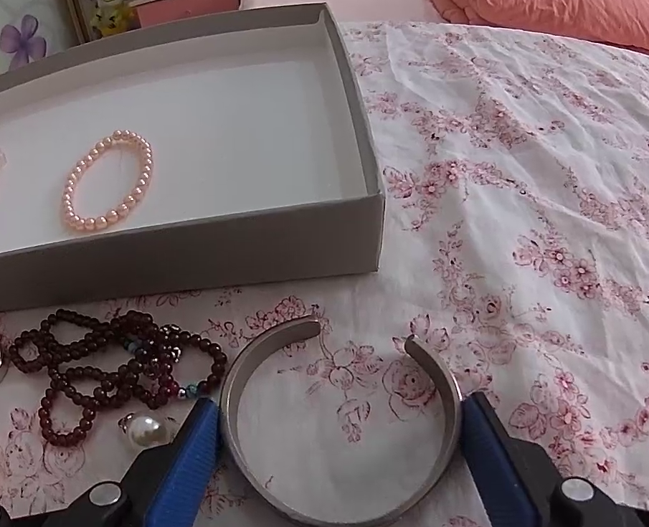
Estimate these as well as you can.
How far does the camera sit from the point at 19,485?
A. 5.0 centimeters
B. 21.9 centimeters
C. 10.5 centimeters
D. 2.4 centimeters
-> C.
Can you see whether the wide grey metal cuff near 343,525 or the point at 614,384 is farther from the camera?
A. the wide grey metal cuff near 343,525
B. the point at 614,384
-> B.
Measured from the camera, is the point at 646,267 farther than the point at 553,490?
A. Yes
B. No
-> A.
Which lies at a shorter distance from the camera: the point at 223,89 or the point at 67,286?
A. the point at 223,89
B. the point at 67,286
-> B.
